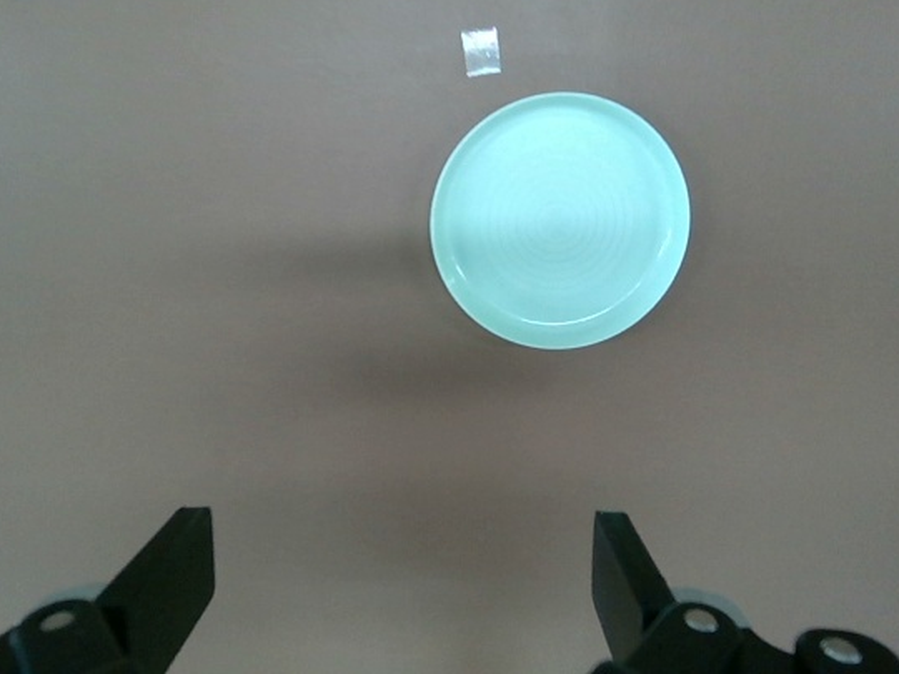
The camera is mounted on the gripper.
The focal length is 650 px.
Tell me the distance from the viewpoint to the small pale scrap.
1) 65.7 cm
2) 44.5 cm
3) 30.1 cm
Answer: 2
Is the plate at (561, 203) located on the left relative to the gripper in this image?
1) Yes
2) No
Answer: 2
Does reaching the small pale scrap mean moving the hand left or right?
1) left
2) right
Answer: 2
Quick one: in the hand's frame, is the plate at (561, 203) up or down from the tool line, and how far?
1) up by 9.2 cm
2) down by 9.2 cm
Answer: 1
